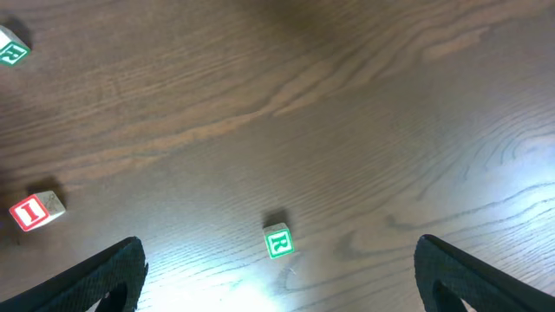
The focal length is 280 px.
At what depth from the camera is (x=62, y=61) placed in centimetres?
33.1

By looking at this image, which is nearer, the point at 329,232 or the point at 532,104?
the point at 329,232

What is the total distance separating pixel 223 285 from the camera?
356 millimetres

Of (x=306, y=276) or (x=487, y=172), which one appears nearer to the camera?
(x=306, y=276)

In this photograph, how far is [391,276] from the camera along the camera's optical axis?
386 millimetres

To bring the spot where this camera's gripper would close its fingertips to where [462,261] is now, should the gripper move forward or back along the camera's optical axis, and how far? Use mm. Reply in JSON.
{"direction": "back", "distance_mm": 24}

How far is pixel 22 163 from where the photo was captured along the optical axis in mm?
325

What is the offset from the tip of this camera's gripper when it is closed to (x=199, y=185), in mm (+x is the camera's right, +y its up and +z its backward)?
(-95, -4, -258)

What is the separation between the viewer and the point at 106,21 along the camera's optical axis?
1.109ft

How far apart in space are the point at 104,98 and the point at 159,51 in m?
0.088

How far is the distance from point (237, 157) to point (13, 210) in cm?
24.5

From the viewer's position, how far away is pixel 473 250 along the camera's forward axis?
40.3 centimetres

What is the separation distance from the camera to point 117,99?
340 mm

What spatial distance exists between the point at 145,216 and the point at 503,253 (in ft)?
1.654

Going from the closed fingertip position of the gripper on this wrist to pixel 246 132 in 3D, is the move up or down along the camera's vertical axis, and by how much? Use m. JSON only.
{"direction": "up", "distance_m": 0.064}

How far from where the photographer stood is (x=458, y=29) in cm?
40.1

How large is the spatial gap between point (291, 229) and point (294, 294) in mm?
86

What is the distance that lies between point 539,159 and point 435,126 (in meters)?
0.178

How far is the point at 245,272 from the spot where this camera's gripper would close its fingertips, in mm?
292

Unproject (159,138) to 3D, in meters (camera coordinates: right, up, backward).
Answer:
(-0.143, 0.020, -0.346)

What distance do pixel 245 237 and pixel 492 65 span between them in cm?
43.0

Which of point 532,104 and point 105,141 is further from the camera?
point 532,104

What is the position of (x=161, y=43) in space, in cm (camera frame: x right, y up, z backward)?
(-14.0, 13.7, -34.7)

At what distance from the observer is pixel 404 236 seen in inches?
15.32

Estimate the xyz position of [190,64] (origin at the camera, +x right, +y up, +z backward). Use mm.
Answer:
(-106, 113, -351)
